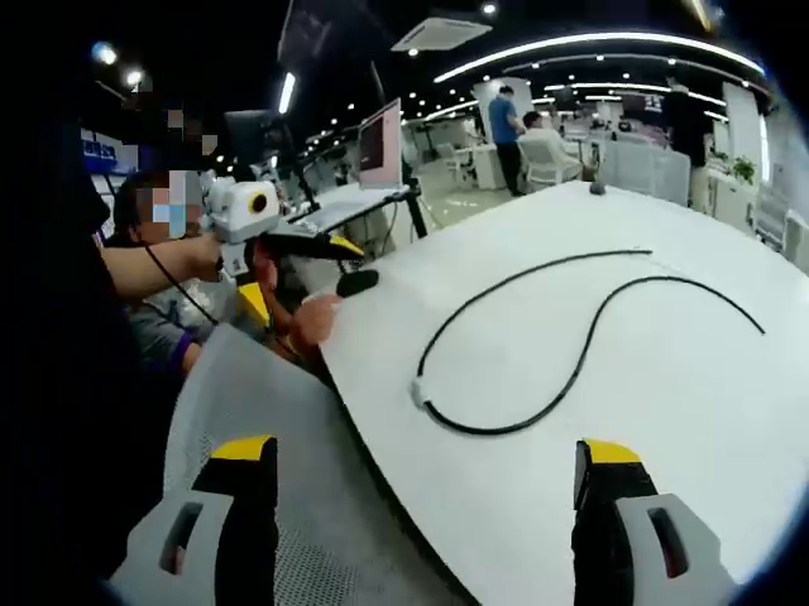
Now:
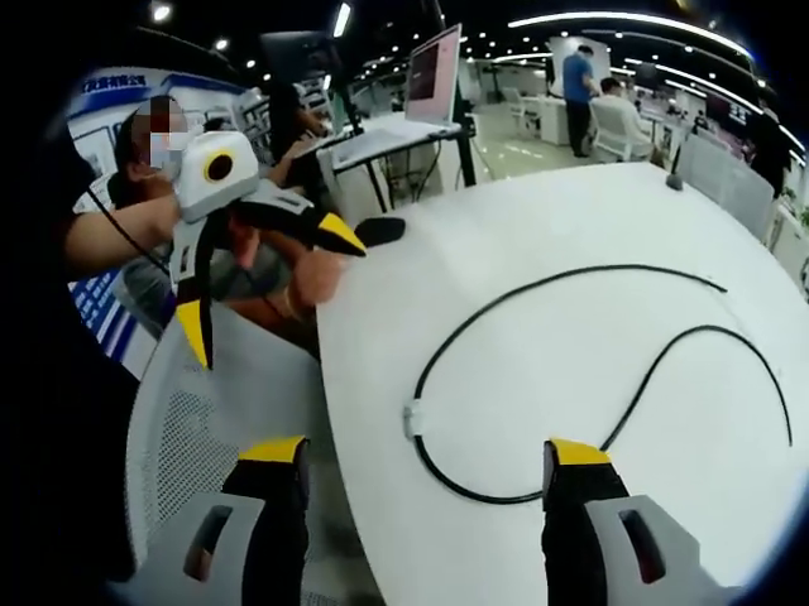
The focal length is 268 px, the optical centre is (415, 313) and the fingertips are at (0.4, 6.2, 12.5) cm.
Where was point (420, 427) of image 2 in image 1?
[427, 395]
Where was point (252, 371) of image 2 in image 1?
[277, 394]
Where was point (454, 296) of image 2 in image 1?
[429, 311]
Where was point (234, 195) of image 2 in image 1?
[264, 227]
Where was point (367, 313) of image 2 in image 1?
[362, 339]
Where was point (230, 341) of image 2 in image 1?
[257, 369]
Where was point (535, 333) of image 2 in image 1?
[499, 320]
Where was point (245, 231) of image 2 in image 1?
[266, 263]
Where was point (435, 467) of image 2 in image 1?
[447, 420]
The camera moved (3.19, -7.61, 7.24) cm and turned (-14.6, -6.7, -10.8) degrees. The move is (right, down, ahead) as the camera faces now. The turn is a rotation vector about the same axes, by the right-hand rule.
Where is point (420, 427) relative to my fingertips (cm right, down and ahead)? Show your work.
Match in image 1: (427, 395)
Lens distortion: small
Without the rotation = (427, 395) rotated by (14.6, 6.7, 10.8) degrees = (449, 329)
Shift in y = 329 - 427 = -98 px
Pixels from centre = 329 - 313 = 16 px
Depth = (focal length * move down - pixels from centre * move ahead) / shift = (268 * (-7.61) - 16 * 7.24) / (-98) = (-2039.48 - 115.84) / (-98) = -2155.32 / (-98) = 22.0 cm
Right of the camera ≈ 0.4 cm
Down from the camera ≈ 10.0 cm
Offset = (right, down, depth) - fingertips = (0.4, 10.0, 22.0) - (0.4, 6.2, 12.5) = (0.0, 3.8, 9.5) cm
Would closing now pinch that exact spot? no
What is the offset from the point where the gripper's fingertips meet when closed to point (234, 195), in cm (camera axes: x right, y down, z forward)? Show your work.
Match in image 1: (264, 227)
Lens distortion: too large to triangulate
Estimated depth ≈ 17.1 cm
Right of the camera ≈ -15.3 cm
Down from the camera ≈ -10.0 cm
Offset = (right, down, depth) - fingertips = (-15.3, -10.0, 17.1) - (0.4, 6.2, 12.5) = (-15.7, -16.2, 4.6) cm
Would closing now pinch that exact spot? no
